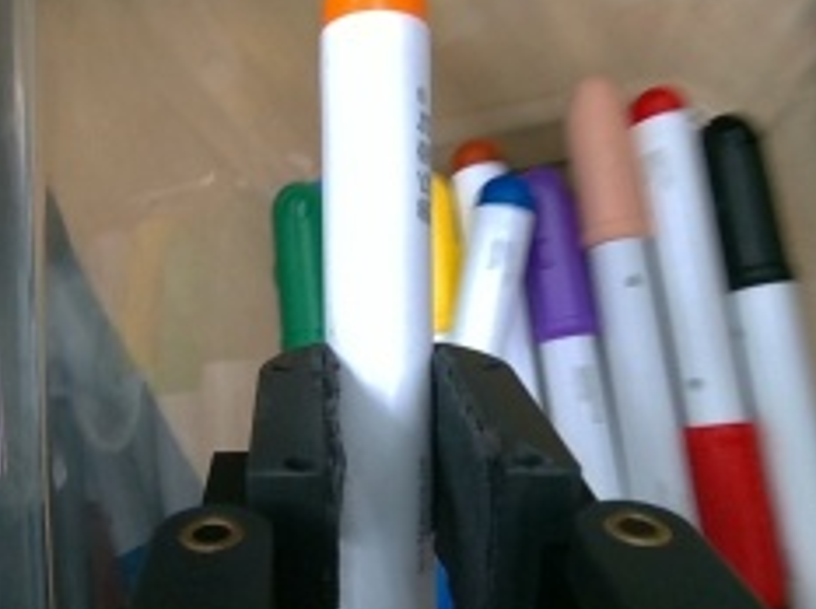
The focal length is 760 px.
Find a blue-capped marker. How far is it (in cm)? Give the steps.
Pixel: (502, 232)
Edge pixels: (468, 258), (522, 269)
Size in the image = √((522 − 468)² + (269 − 258)²) = 55 px
Actual size ≈ 1.4 cm
Distance from the camera = focal length × actual size ÷ size in the image = 760 × 1.4 ÷ 55 = 19.3 cm
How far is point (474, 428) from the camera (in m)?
0.085
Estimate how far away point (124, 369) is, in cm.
25.2
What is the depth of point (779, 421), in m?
0.184
